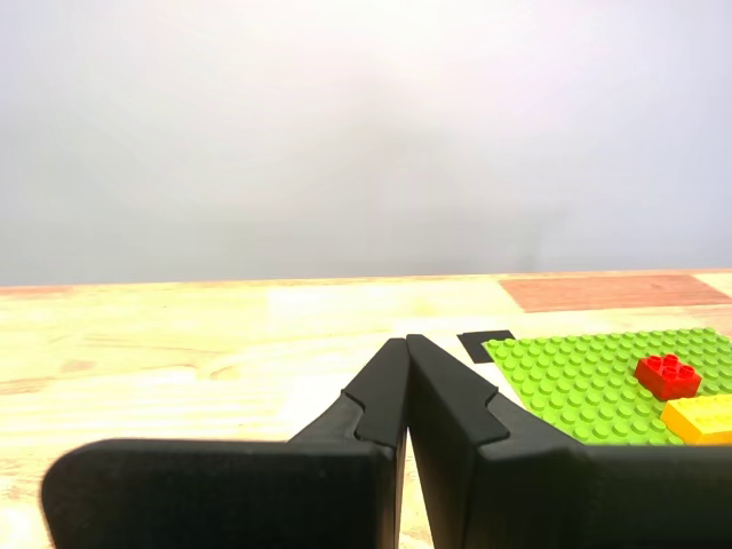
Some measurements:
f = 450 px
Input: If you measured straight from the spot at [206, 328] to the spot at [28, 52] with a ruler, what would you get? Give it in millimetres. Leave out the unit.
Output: 748
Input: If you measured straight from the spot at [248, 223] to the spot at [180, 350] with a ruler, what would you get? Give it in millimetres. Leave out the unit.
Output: 668
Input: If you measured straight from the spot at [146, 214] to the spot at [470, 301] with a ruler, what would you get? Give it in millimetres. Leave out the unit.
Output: 770
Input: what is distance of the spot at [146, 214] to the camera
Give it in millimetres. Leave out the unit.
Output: 969
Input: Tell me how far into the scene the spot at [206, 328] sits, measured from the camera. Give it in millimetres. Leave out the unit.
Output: 417
